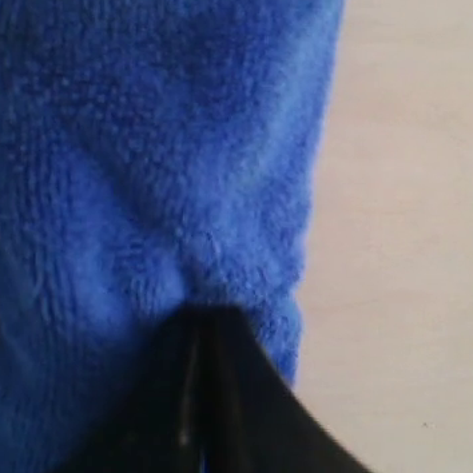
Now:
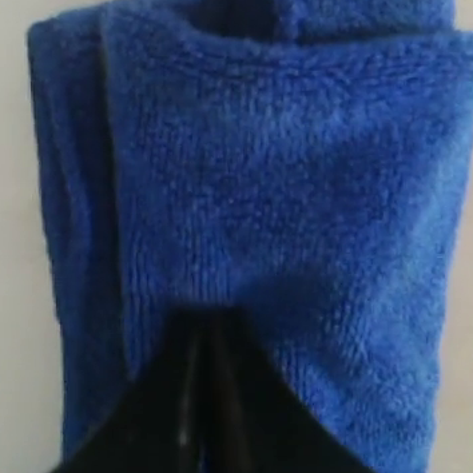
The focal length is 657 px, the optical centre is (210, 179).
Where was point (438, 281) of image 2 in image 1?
[296, 175]
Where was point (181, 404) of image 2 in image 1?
on the gripper
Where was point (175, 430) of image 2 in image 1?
on the gripper
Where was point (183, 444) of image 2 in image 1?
on the gripper
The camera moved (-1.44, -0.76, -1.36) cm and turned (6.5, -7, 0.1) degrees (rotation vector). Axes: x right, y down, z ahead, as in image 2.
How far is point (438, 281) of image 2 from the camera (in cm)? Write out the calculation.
Match in image 1: (296, 175)
Lens distortion: small
Without the rotation = (296, 175) rotated by (-6.5, 7, -0.1) degrees = (380, 250)
Parallax in x = 380 - 438 = -58 px
Pixels from centre = 380 - 210 = 170 px
Depth = (focal length * move right - pixels from centre * move ahead) / parallax = (657 * (-1.44) - 170 * (-1.36)) / (-58) = (-946.08 - (-231.2)) / (-58) = -714.88 / (-58) = 12.3 cm
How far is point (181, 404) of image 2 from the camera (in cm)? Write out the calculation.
Match in image 1: it moves with the camera, so can't triangulate
Estimated depth: about 8.5 cm
